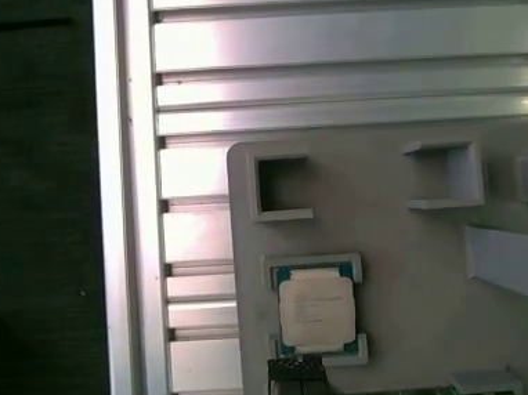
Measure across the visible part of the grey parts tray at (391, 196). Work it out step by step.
True size: about 15.8 cm
Edge pixels: (415, 126), (425, 386)
Apparent size = sqrt((425 - 415)^2 + (386 - 126)^2) = 260 px
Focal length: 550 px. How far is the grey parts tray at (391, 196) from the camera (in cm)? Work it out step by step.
Distance from the camera = focal length * true size / apparent size = 550 * 15.8 / 260 = 33.4 cm
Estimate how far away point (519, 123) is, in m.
0.339
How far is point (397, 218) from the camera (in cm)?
33.5
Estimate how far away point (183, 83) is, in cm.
34.7
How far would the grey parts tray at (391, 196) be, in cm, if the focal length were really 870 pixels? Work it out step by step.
Distance from the camera = focal length * true size / apparent size = 870 * 15.8 / 260 = 52.9 cm
